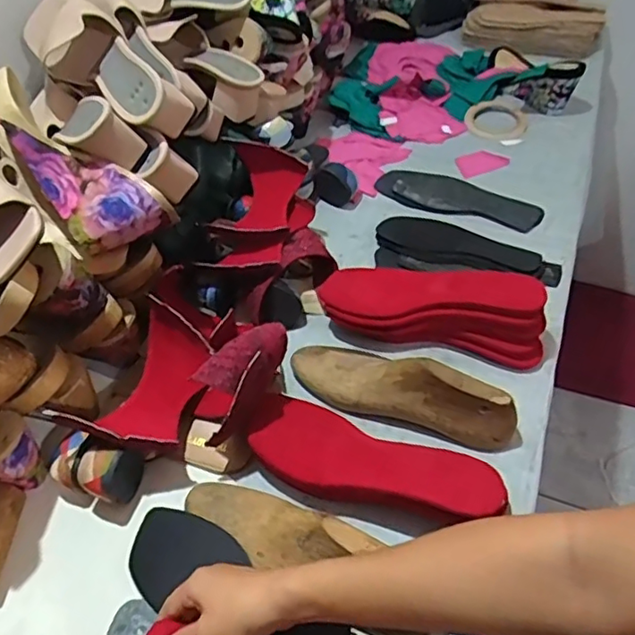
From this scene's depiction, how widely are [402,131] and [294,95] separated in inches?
8.15

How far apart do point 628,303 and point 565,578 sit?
1.626 metres

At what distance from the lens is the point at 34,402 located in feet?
1.763

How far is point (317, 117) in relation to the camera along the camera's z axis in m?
1.071

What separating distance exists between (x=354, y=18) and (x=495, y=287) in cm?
88.1

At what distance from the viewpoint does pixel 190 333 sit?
63.8 centimetres

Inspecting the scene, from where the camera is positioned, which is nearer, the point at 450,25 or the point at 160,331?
the point at 160,331

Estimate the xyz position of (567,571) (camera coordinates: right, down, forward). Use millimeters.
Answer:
(136, 138, 323)

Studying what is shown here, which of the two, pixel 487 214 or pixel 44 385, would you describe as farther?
pixel 487 214

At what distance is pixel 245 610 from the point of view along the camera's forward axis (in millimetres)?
414

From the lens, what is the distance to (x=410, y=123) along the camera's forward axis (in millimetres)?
1012

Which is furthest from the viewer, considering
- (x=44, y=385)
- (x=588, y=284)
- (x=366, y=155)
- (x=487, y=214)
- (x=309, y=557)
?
(x=588, y=284)

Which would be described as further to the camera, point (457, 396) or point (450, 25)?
point (450, 25)

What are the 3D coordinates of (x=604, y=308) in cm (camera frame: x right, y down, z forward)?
(84.8, -2.8, 175.2)

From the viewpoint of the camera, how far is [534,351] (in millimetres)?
653

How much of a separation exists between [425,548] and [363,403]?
0.248m

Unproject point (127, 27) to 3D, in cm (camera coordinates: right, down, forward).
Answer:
(-22.2, -33.8, 67.6)

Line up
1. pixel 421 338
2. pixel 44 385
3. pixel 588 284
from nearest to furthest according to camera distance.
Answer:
pixel 44 385 → pixel 421 338 → pixel 588 284

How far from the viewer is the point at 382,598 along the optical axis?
37.5 cm

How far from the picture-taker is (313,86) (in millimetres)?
1006

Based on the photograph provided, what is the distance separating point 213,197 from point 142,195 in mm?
225

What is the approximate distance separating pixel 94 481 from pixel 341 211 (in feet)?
1.703

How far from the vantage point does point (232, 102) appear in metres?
0.759
